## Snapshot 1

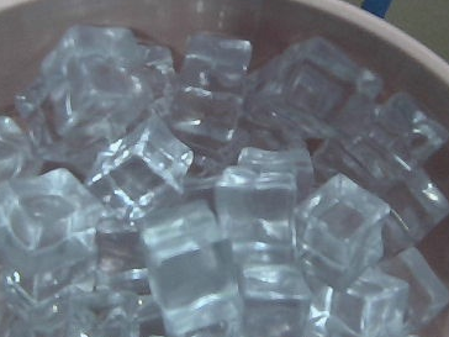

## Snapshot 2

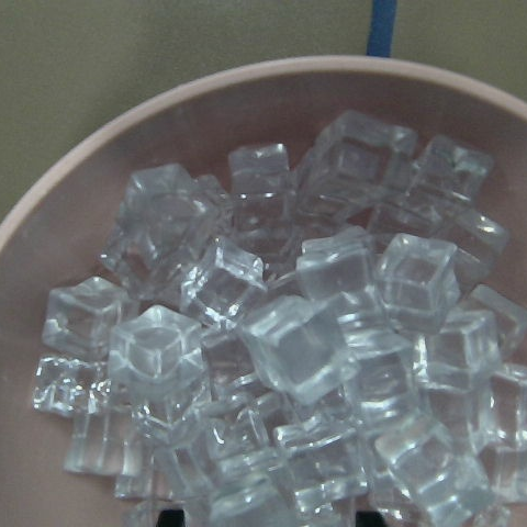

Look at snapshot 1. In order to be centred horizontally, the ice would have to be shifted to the left.
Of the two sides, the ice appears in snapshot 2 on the left.
